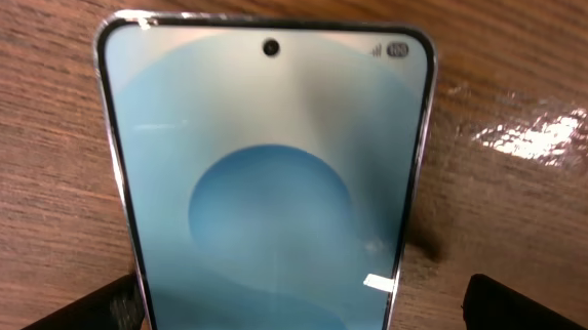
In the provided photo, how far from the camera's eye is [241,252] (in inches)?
3.53

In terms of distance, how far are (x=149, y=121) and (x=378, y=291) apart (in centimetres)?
7.8

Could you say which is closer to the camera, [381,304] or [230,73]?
[230,73]

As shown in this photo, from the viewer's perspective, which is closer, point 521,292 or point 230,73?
point 230,73

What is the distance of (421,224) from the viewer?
9.5 cm

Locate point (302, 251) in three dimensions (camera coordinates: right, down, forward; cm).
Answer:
(0.2, 2.4, 9.0)

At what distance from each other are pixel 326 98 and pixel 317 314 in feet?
0.212

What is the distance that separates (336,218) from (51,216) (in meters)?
0.074

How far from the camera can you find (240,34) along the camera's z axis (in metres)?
0.071

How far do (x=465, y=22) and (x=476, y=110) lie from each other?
0.022 m

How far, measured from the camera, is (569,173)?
0.092 meters

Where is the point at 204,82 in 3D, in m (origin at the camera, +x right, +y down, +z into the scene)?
(-0.019, -0.018, 0.074)

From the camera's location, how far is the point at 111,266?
9.4 centimetres

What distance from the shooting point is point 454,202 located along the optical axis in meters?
0.093

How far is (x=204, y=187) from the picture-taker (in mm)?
82

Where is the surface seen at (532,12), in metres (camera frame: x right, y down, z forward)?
(0.056, -0.036, 0.076)

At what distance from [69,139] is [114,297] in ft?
0.130

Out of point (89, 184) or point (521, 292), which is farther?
point (521, 292)

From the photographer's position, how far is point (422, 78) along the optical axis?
0.076 metres

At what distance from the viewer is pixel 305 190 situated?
8.4 cm

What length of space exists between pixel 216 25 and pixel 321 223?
0.176ft
